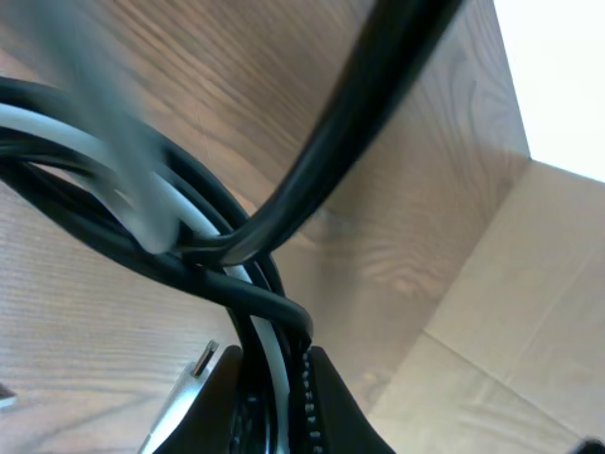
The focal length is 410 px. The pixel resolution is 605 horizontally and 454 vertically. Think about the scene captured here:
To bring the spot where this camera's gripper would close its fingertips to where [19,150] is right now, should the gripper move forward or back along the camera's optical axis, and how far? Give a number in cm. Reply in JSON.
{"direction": "back", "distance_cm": 3.2}

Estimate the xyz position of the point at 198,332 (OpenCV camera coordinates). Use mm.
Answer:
(-97, 98, 375)

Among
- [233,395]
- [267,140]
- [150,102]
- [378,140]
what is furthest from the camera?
[378,140]

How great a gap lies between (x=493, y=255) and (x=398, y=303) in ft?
0.874

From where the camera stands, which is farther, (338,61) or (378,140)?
(378,140)

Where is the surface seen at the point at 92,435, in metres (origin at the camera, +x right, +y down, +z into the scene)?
(-0.182, 0.181, 0.341)

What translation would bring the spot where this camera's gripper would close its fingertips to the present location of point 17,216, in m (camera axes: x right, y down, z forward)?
(-0.156, -0.040, 0.127)

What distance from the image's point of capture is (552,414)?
2.379 feet

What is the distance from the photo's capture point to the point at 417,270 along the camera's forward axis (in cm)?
69.3

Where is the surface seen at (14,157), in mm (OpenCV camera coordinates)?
(-47, -11, 63)

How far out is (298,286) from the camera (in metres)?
0.456

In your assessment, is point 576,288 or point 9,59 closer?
point 9,59

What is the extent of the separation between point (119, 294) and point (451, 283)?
0.719m

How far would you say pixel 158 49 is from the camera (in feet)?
0.774

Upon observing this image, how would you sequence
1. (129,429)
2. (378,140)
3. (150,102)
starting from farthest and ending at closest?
(378,140)
(129,429)
(150,102)

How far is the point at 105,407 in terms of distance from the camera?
1.106 feet

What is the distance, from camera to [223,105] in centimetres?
28.6

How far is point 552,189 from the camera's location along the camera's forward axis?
0.813 m

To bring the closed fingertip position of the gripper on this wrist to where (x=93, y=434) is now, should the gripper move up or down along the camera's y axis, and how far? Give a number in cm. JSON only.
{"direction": "down", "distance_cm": 14.6}

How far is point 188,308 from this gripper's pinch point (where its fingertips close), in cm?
27.6

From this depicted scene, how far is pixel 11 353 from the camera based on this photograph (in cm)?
25.6

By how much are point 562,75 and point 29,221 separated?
61.2cm

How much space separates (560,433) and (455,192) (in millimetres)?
454

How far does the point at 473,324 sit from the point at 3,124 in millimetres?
880

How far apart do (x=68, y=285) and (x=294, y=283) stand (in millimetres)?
237

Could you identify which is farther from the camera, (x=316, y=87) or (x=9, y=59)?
(x=316, y=87)

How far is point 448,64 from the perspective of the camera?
0.468m
